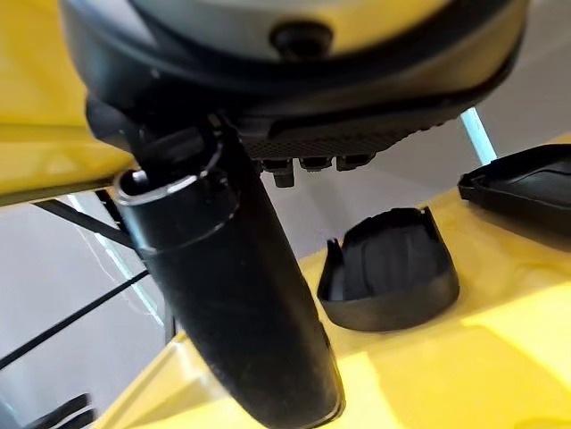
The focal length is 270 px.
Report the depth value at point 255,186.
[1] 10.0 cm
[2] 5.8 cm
[2]
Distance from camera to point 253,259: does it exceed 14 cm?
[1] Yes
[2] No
[2]
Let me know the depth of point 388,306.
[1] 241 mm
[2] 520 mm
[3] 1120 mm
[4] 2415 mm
[1]
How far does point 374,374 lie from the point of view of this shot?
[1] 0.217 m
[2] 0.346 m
[1]
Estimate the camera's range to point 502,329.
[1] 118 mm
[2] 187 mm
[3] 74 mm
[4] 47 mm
[2]
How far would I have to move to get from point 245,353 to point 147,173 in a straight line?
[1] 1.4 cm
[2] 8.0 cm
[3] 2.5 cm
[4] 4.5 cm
[4]
